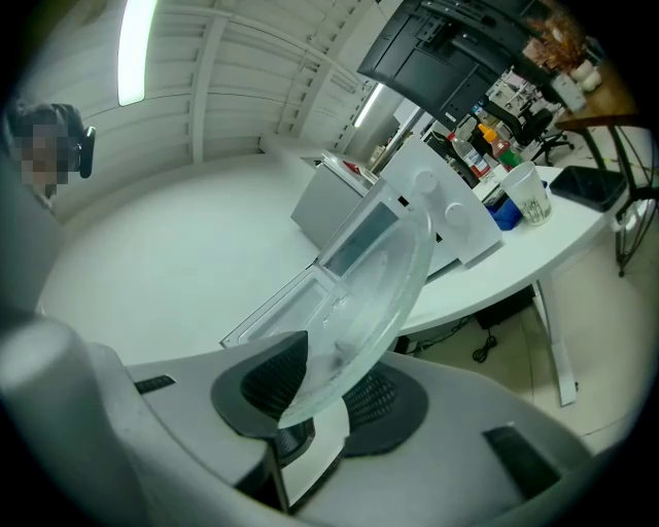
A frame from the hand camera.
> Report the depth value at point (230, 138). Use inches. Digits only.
56.0
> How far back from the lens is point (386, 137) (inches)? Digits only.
103.4
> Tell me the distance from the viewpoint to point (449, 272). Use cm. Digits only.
31.1
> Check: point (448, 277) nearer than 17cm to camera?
no
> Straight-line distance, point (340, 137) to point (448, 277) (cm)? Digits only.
363.2
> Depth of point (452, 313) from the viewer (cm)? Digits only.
22.0
